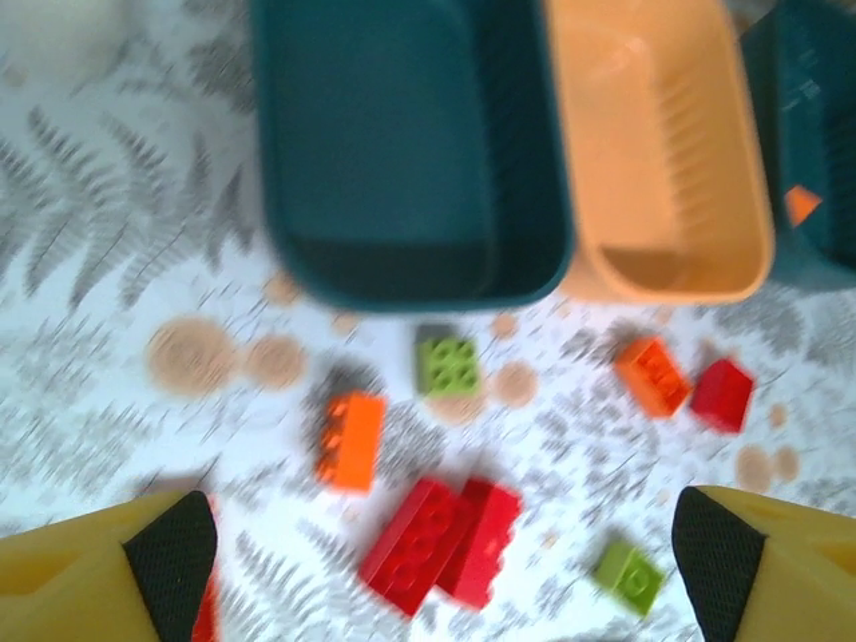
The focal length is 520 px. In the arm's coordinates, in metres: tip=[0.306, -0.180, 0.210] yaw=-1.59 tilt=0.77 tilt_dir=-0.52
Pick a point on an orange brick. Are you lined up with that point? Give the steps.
Orange brick: pixel (351, 440)
Going straight down, the gripper lands at: (283, 461)
Offset right in the image ~ 0.027 m
Offset up in the image ~ 0.011 m
Image right, in the arm's axes = (cos(yaw), sin(yaw)) = (cos(-1.59), sin(-1.59)) = (-0.019, -1.000)
Image up, in the arm's axes = (-sin(yaw), cos(yaw)) = (1.000, -0.019)
Move = offset right * image right + offset up * image up = 0.027 * (-0.019, -1.000) + 0.011 * (1.000, -0.019) = (0.010, -0.027) m
Goal = tip + move = (0.306, -0.180) + (0.010, -0.027) = (0.316, -0.207) m
Length of the move = sqrt(0.010**2 + (-0.027)**2) = 0.029 m
Lined up (within 0.02 m)? 0.029 >= 0.02, so no
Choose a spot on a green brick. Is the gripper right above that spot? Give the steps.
Green brick: pixel (447, 363)
Going straight down, the gripper lands at: (283, 461)
Offset right in the image ~ 0.084 m
Offset up in the image ~ 0.052 m
Image right, in the arm's axes = (cos(yaw), sin(yaw)) = (cos(-1.59), sin(-1.59)) = (-0.019, -1.000)
Image up, in the arm's axes = (-sin(yaw), cos(yaw)) = (1.000, -0.019)
Move = offset right * image right + offset up * image up = 0.084 * (-0.019, -1.000) + 0.052 * (1.000, -0.019) = (0.050, -0.085) m
Goal = tip + move = (0.306, -0.180) + (0.050, -0.085) = (0.356, -0.265) m
Length of the move = sqrt(0.050**2 + (-0.085)**2) = 0.099 m
Lined up (within 0.02 m)? 0.099 >= 0.02, so no
